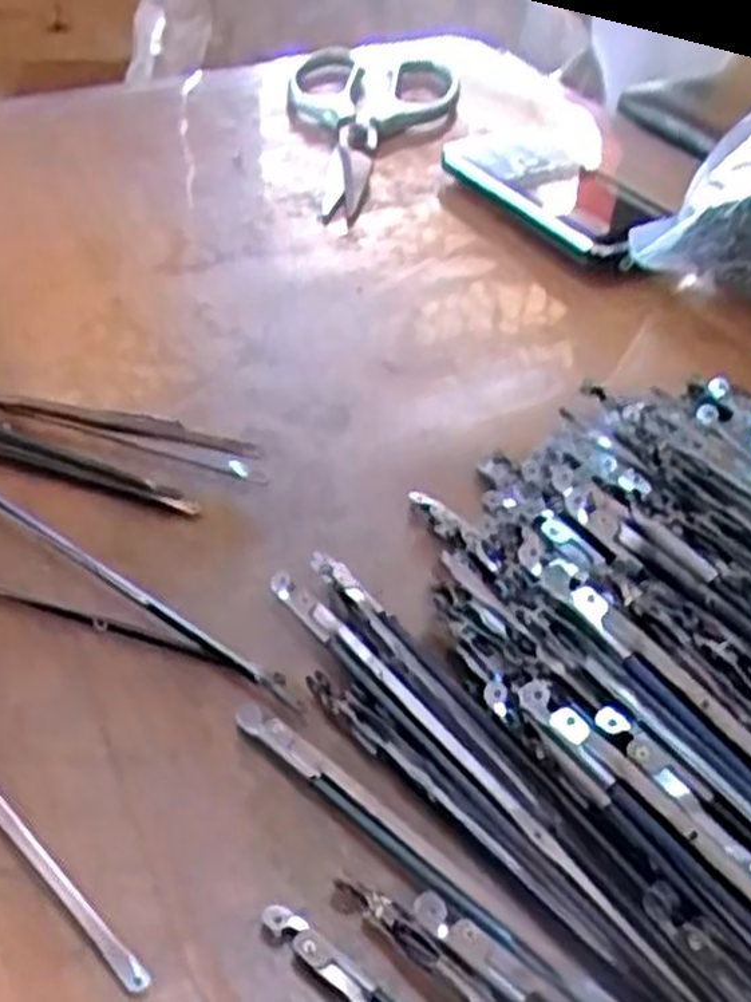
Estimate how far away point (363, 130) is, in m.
0.539
